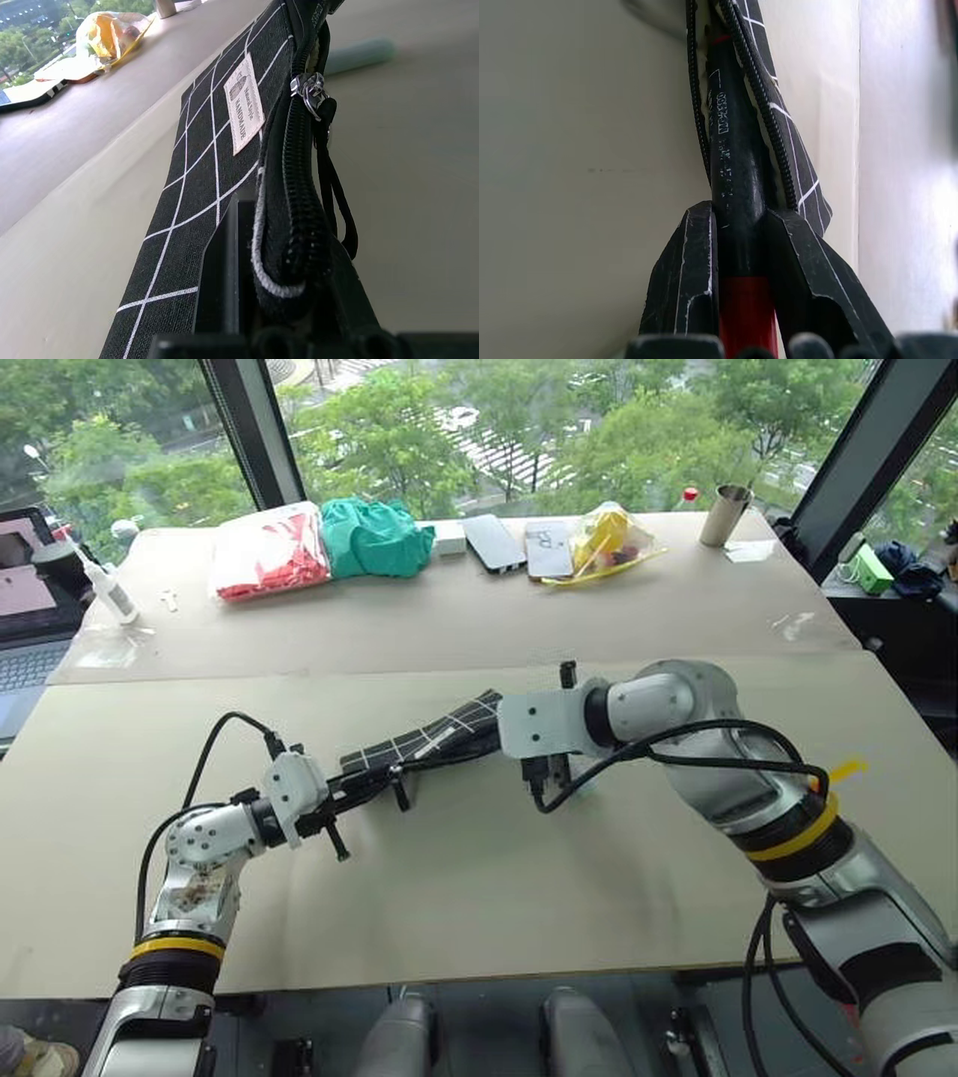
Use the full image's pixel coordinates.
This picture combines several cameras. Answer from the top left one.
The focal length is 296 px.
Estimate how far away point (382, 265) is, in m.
0.107
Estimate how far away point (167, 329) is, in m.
0.110
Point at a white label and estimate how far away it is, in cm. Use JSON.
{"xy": [245, 105], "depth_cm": 15.1}
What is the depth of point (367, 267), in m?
0.108
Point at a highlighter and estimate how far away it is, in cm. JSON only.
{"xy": [358, 57], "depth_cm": 23.0}
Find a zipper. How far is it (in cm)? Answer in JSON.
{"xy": [296, 175], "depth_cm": 6.9}
